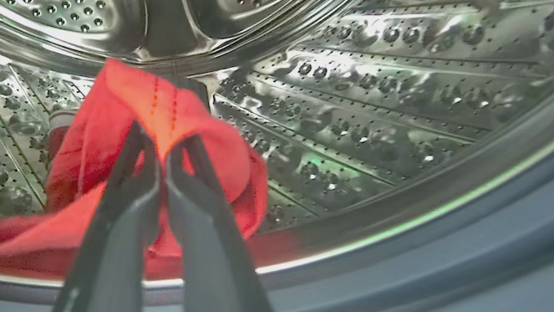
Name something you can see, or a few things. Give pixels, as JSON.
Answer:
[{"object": "drum", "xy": [393, 59]}]

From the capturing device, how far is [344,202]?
0.23 metres

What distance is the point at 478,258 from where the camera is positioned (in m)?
0.17

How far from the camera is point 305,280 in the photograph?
202mm

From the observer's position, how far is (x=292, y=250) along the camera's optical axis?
0.22 metres

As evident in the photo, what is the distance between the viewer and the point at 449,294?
17.2 centimetres

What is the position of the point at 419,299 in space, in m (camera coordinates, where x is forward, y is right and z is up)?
(0.177, 0.051, -0.053)

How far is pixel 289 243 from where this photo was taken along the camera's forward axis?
22.0 centimetres

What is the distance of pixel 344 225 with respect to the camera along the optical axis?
0.22 metres

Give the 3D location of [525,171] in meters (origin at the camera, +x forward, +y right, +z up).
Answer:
(0.178, 0.090, -0.004)

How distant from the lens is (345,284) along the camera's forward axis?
0.20 m
